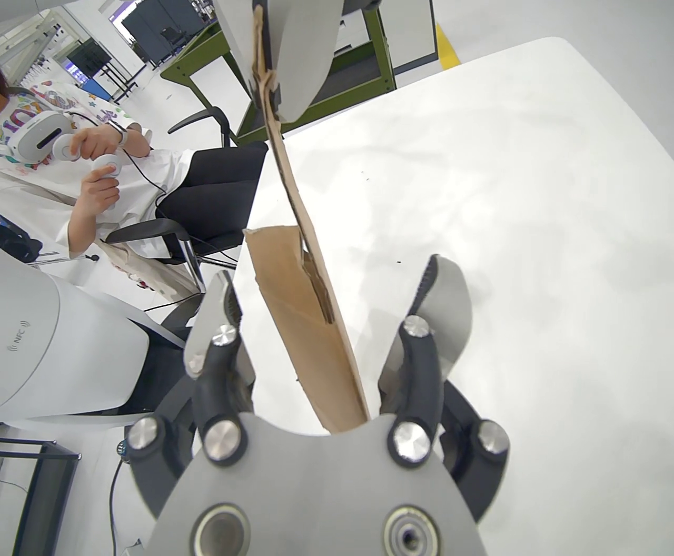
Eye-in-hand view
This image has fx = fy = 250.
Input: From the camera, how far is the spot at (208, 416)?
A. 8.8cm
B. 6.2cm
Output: B
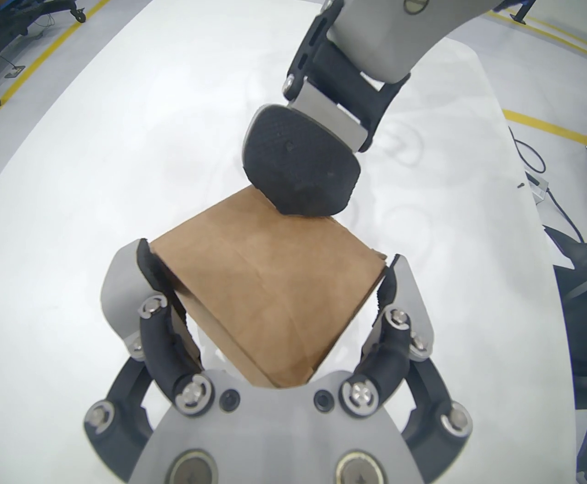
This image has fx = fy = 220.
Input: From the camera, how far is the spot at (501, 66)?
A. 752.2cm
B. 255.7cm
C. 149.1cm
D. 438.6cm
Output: C
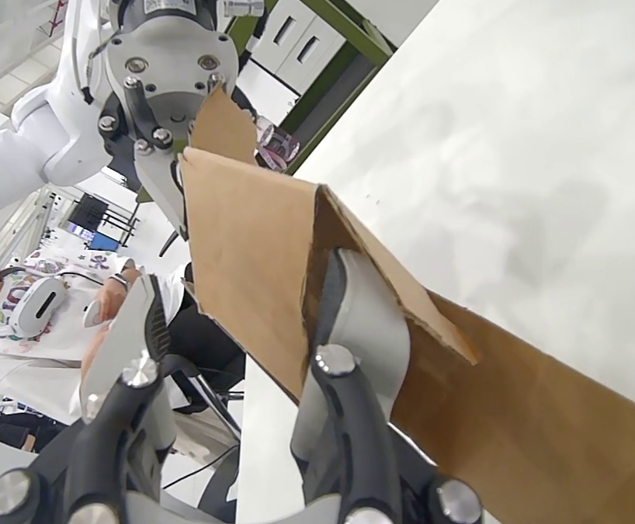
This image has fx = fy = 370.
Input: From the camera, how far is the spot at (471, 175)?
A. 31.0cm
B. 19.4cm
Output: A
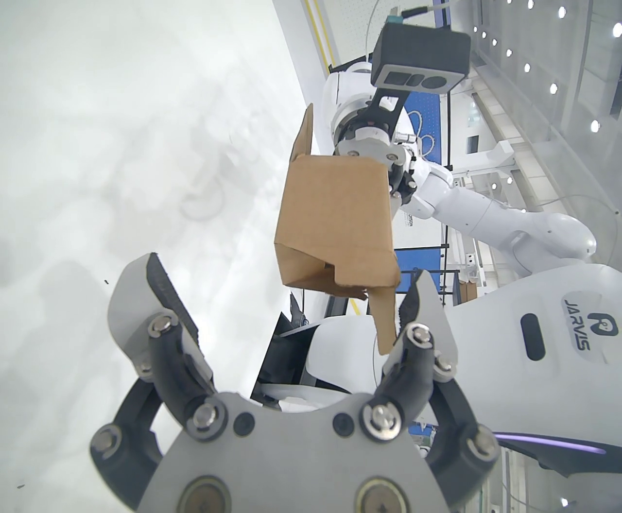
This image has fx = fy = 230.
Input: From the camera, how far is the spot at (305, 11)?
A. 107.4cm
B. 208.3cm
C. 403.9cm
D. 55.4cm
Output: B
